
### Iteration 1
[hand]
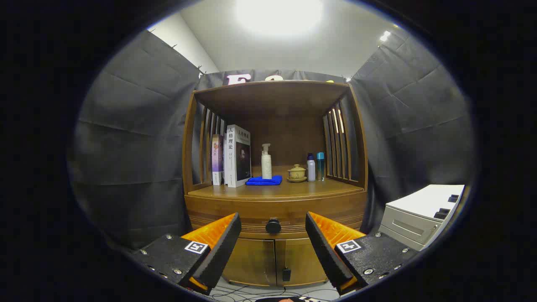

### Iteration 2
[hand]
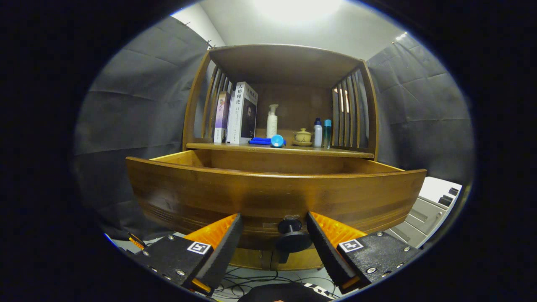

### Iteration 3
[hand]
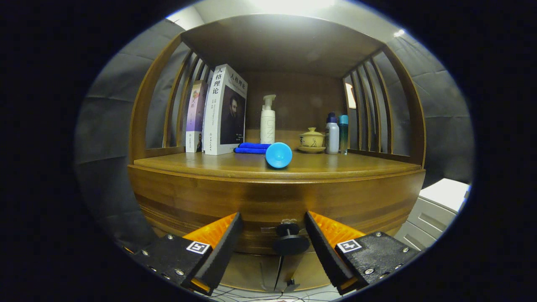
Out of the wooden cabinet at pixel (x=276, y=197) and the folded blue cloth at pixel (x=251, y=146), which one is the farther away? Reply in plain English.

The folded blue cloth, by depth.

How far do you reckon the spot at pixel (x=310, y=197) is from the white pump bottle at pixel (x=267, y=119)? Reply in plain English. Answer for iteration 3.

Straight line: 29.9 cm.

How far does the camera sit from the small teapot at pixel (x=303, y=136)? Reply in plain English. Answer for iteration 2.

Estimated at 53.9 cm.

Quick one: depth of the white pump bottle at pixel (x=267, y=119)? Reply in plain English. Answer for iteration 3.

Somewhere near 38.0 cm.

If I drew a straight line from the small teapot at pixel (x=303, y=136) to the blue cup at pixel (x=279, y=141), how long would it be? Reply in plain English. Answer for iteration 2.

Straight line: 24.0 cm.

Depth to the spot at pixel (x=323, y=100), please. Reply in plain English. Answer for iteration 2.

Looks like 63.2 cm.

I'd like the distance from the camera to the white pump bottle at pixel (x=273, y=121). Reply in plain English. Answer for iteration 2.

Somewhere near 55.4 cm.

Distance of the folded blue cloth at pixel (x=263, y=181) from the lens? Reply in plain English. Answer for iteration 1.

53.2 cm or so.

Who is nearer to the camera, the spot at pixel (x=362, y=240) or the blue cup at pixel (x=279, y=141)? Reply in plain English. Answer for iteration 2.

The spot at pixel (x=362, y=240) sits closer.

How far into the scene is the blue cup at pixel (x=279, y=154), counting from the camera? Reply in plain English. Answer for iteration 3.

It's 15.4 cm away.

